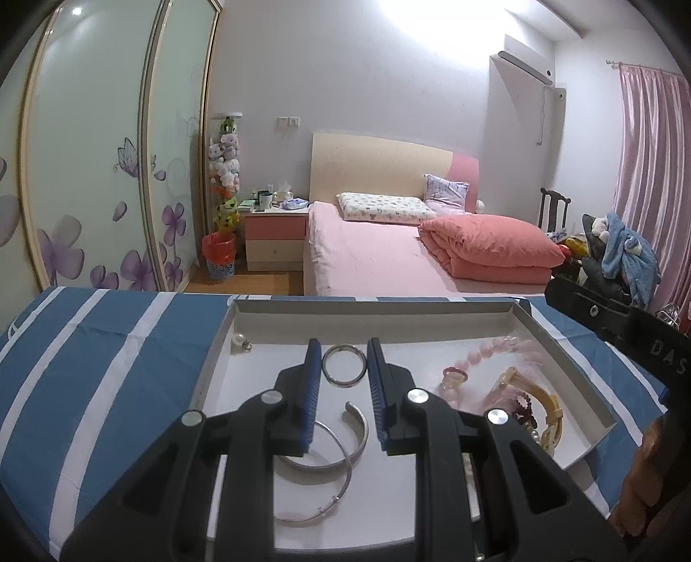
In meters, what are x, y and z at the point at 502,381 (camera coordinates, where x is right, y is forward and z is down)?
(0.124, 0.171, 0.078)

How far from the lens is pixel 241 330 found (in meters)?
0.236

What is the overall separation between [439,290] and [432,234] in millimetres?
469

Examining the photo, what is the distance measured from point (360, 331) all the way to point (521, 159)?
2.870 m

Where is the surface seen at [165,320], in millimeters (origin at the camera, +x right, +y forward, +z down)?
(-201, 245, 43)

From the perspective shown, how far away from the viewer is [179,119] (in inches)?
47.27

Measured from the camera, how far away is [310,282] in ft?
4.081

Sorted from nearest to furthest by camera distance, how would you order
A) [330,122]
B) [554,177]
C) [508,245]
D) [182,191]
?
[508,245]
[182,191]
[330,122]
[554,177]

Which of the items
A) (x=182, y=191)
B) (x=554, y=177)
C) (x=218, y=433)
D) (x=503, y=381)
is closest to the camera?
(x=218, y=433)

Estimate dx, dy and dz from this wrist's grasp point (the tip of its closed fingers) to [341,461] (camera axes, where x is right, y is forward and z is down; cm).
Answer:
(-0.2, 0.5, 7.5)

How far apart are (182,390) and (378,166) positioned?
2.036 metres

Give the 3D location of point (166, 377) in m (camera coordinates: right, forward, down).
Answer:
(-0.154, 0.180, 0.082)

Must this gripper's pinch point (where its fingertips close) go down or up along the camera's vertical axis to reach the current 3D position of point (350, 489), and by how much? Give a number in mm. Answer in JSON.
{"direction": "down", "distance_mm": 91}

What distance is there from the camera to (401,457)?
0.482 feet

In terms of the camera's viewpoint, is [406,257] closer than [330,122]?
Yes

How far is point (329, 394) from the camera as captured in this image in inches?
7.61

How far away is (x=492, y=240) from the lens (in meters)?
1.033

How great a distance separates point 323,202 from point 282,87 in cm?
99.8

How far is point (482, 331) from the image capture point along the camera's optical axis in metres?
0.272

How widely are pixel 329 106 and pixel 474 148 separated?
1.335 m

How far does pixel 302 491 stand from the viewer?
0.121m

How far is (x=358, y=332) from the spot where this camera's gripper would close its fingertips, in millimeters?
126

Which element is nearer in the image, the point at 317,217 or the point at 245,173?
the point at 317,217

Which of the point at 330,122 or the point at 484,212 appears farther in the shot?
the point at 484,212

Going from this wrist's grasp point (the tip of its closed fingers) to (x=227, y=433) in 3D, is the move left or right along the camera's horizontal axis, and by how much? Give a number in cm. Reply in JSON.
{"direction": "left", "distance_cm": 3.4}

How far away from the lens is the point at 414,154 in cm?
190.3

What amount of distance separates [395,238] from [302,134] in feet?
3.657
